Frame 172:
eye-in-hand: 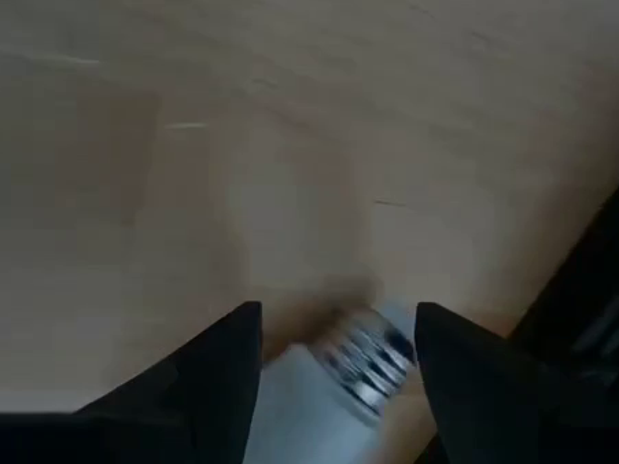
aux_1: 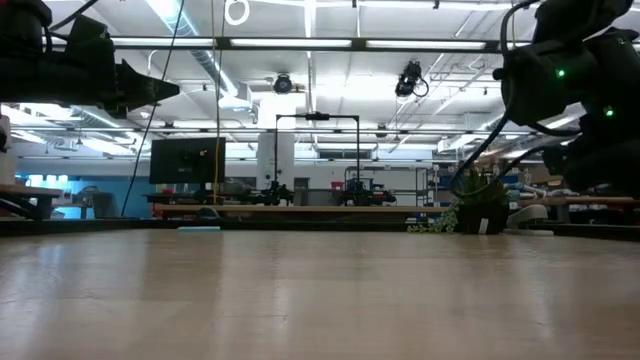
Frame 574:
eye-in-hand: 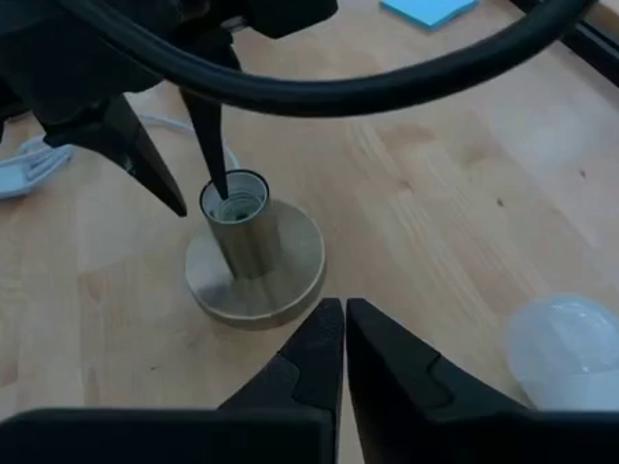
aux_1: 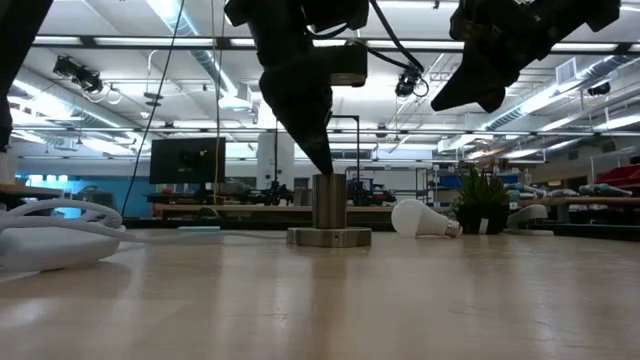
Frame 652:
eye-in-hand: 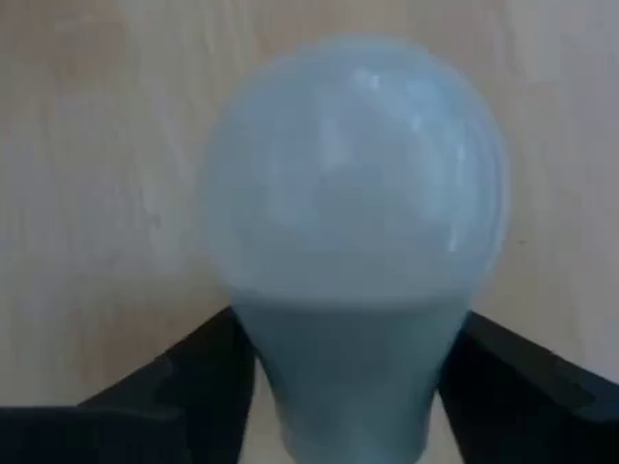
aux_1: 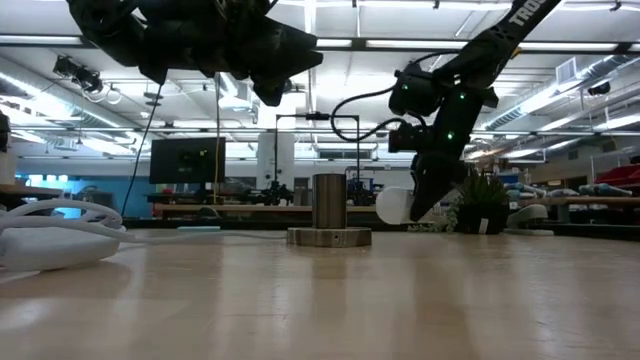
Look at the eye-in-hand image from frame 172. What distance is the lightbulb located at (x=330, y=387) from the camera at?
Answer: 5.1 inches.
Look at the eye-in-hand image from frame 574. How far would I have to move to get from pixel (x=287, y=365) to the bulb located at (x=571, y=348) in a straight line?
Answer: 10.2 inches.
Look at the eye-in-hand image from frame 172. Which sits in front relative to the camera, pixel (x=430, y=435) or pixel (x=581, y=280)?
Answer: Pixel (x=581, y=280).
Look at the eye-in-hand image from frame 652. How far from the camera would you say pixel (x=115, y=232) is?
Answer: 5.2 inches.
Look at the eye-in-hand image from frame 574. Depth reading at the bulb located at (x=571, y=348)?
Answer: 10.6 inches.
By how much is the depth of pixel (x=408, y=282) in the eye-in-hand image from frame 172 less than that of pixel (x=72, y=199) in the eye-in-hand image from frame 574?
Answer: 8.9 inches.
